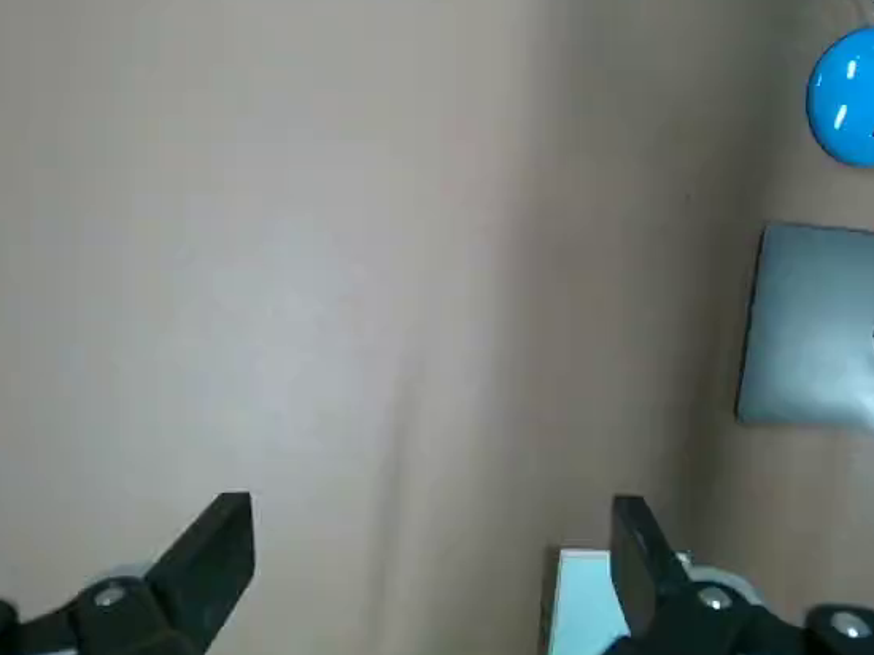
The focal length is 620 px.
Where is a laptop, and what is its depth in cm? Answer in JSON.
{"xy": [858, 342], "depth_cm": 66.7}
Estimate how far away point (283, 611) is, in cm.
66.7
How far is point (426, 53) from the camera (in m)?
0.607
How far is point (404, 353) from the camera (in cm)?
64.2
